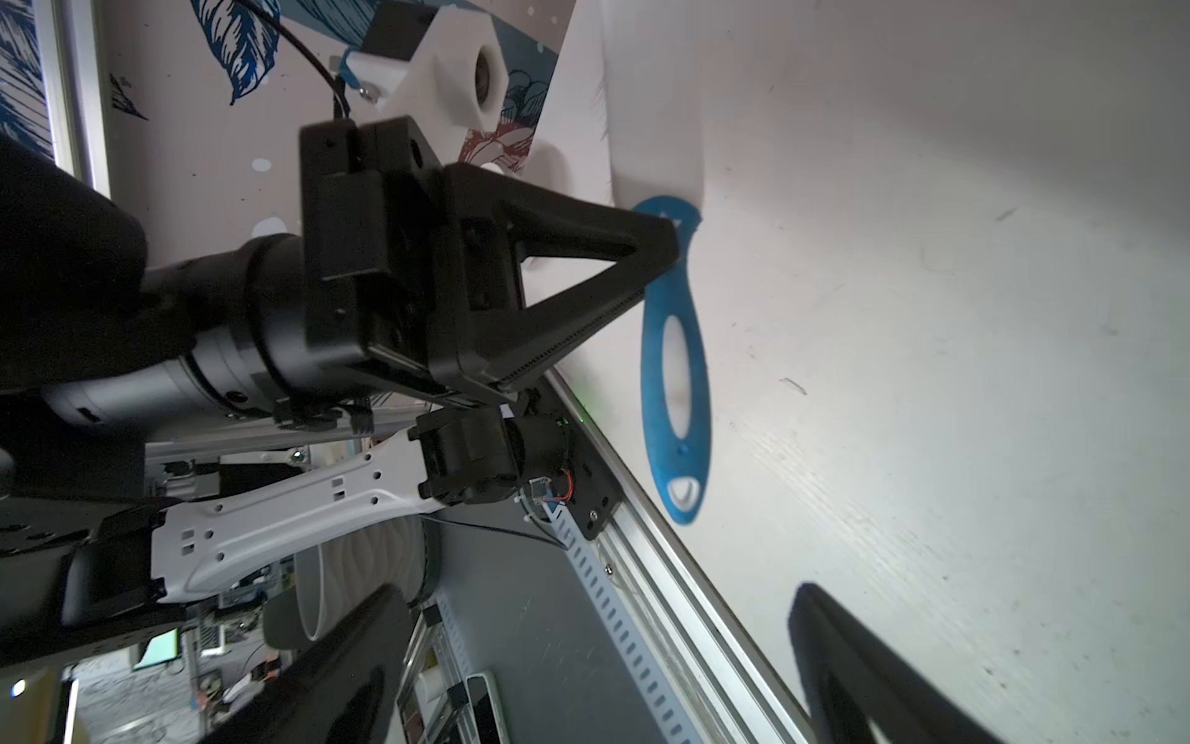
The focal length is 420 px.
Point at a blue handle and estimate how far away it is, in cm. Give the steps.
Location: (679, 456)
Edge pixels: (642, 362), (705, 358)
Size in pixels = √((705 − 642)² + (362 − 358)²) = 63 px
True size ≈ 2.1 cm
Depth = focal length × true size / size in pixels = 420 × 2.1 / 63 = 14.0 cm
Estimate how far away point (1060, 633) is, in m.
0.195
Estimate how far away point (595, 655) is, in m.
0.430
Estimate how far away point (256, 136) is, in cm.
41.2
